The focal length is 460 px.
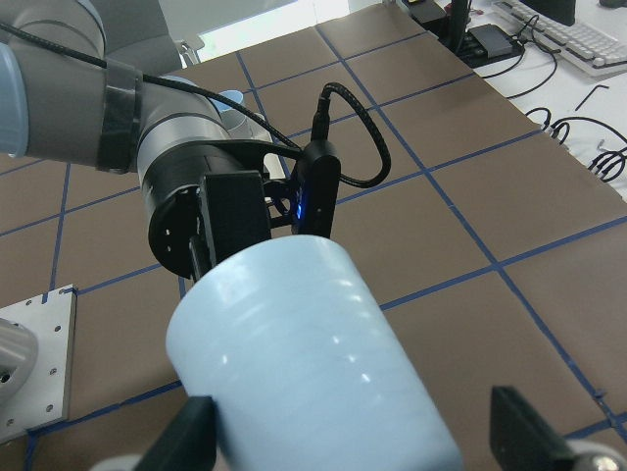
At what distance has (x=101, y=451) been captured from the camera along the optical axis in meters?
0.613

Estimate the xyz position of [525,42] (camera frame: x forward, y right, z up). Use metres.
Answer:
(1.163, 0.538, 0.493)

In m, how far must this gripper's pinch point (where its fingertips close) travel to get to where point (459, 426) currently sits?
0.454

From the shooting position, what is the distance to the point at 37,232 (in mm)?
947

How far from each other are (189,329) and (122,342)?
64.6cm

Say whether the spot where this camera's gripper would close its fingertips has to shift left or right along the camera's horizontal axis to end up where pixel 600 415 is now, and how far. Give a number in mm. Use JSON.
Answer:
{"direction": "right", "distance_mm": 318}

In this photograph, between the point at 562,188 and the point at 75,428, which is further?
the point at 562,188

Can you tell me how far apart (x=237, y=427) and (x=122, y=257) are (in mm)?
790

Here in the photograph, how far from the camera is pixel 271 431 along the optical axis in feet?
0.412

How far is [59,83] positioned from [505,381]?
0.567m

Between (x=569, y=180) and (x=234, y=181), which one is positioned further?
(x=569, y=180)

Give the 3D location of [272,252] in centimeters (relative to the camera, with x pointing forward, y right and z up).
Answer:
(15.4, -1.4, -0.6)

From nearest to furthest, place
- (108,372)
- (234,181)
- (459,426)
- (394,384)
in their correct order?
(394,384), (234,181), (459,426), (108,372)

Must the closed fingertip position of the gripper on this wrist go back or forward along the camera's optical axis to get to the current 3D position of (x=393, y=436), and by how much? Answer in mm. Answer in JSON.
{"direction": "back", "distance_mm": 40}

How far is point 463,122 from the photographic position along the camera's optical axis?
914 mm

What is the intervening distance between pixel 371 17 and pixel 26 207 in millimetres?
1012

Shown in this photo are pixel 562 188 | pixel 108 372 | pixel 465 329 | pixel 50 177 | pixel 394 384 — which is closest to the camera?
pixel 394 384

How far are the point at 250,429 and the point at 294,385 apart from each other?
0.71 inches

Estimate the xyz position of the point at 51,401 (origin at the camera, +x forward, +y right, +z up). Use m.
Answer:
(0.666, -0.388, -0.244)

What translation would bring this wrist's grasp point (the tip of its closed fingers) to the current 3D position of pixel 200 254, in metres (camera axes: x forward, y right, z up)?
(0.070, -0.070, 0.048)

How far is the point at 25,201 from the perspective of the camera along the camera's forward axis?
3.365ft

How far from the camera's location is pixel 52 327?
75.8 cm

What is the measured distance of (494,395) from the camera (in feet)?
0.464

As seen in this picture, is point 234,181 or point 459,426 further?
point 459,426

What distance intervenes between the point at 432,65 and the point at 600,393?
2.598 ft

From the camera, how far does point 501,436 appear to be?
137 millimetres

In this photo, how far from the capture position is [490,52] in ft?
3.749
